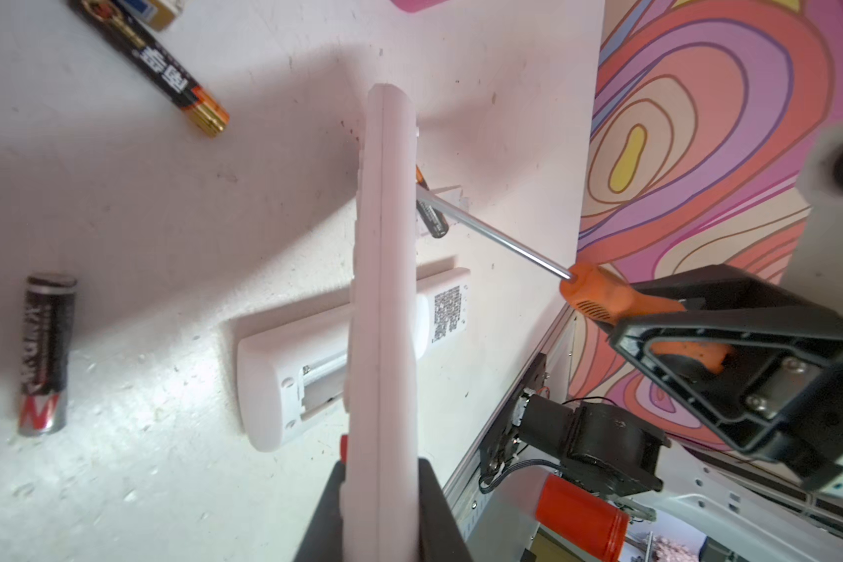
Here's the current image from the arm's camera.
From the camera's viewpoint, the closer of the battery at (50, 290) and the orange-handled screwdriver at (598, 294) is the battery.
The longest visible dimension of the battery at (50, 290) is 0.043m.
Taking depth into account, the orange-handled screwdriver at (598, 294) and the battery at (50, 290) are 0.202m apart.
